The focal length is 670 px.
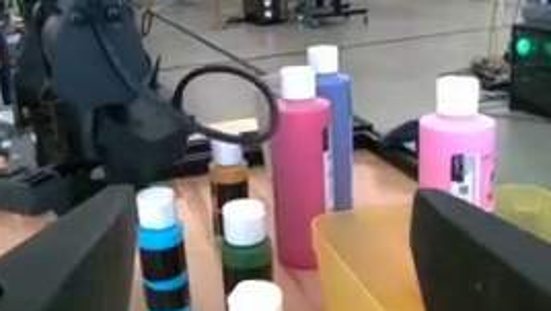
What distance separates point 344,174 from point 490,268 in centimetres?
49.3

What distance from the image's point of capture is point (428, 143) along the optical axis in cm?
46.0

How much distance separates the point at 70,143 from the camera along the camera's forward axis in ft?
1.644

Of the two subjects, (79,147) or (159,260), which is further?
(79,147)

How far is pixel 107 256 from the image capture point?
88 mm

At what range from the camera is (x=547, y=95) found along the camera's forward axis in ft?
11.945

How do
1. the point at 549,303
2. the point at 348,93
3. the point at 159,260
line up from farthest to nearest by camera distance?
the point at 348,93 → the point at 159,260 → the point at 549,303

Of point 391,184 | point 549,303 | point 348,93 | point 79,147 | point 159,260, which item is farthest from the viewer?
point 391,184

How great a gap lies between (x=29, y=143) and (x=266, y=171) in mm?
276

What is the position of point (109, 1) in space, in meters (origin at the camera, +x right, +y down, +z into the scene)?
(-0.116, -0.108, 0.453)

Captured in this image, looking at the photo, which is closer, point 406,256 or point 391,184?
point 406,256

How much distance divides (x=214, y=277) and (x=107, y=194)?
464 millimetres

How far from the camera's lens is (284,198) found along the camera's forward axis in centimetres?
55.0

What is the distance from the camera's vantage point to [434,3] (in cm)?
553.3

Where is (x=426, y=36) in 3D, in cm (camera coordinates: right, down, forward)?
(114.7, -92.0, 517.6)

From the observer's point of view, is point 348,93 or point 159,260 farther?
point 348,93

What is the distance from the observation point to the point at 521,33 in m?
3.722

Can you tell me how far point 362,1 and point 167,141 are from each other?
543.5 cm

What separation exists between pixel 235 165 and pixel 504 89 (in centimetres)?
373.7

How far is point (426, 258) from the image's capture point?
0.340 feet

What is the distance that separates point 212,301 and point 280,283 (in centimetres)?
5.8

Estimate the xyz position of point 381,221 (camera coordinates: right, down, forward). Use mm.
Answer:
(77, 48, 511)

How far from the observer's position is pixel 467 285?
91 mm
